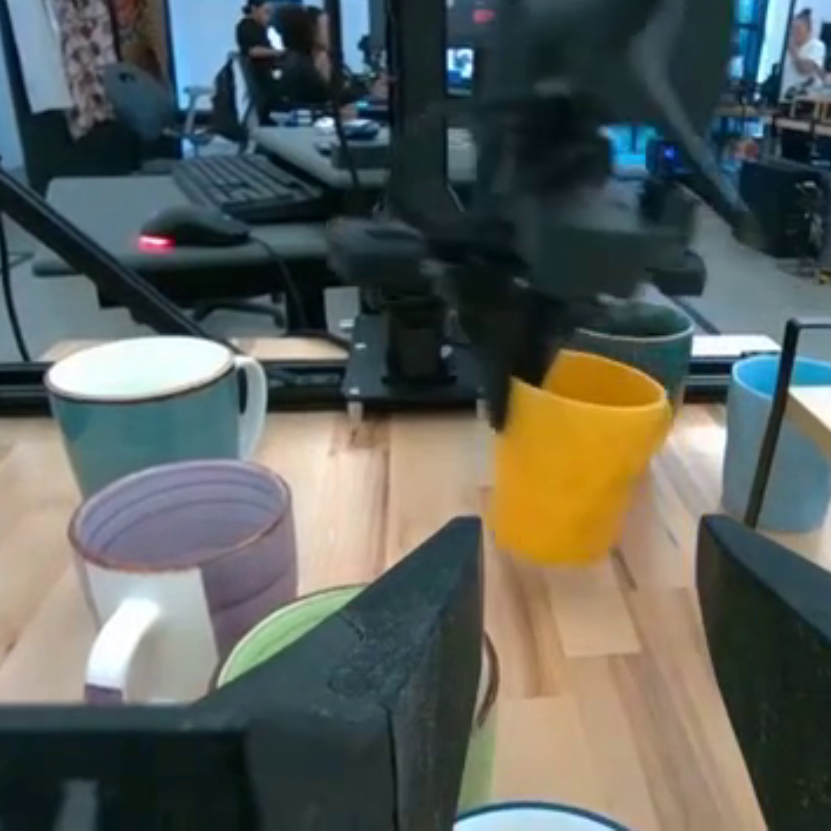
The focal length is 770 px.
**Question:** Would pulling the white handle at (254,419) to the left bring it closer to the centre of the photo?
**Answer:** no

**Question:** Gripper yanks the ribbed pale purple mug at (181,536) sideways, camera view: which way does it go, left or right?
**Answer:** right

